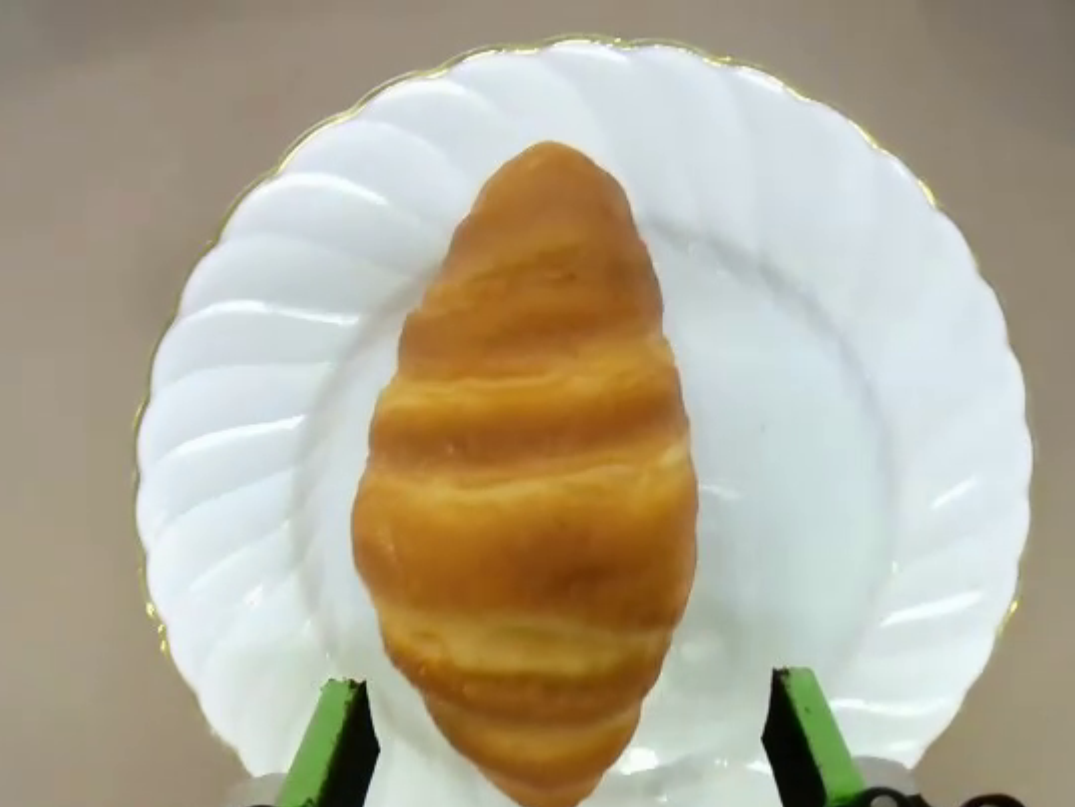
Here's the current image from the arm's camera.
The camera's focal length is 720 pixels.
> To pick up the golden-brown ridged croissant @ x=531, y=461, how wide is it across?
Somewhere near 2.6 inches.
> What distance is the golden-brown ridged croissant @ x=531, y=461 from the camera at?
About 4.9 inches.
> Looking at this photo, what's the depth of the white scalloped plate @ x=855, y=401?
Its depth is about 6.0 inches.
